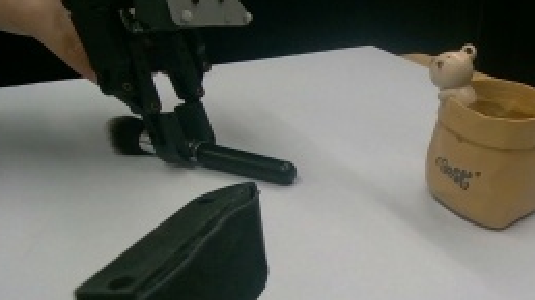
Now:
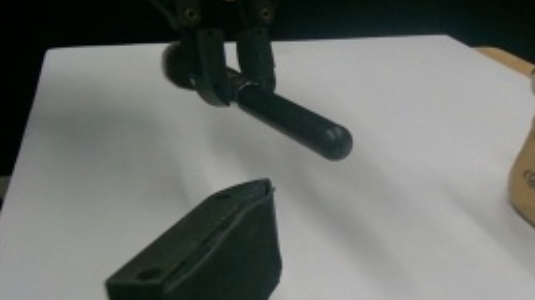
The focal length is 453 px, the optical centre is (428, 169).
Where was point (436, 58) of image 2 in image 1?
[361, 66]
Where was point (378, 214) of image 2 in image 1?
[297, 217]
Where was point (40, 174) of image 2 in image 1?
out of view
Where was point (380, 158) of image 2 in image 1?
[301, 165]
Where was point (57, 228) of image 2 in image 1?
out of view
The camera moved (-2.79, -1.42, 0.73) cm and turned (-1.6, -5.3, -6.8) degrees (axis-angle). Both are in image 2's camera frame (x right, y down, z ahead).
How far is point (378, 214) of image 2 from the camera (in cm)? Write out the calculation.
Same point in image 1: (297, 217)
Lens distortion: small
Without the rotation = (297, 217) rotated by (1.6, 5.3, 6.8) degrees = (338, 190)
Shift in x = 338 - 378 = -40 px
Pixels from centre = 338 - 428 = -90 px
Depth = (focal length × move right - pixels from centre × move ahead) / shift = (453 × (-2.79) - (-90) × 0.73) / (-40) = (-1263.87 - (-65.7)) / (-40) = -1198.17 / (-40) = 30.0 cm
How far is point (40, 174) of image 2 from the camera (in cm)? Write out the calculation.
Same point in image 1: out of view, so can't triangulate
Depth ≈ 28.1 cm
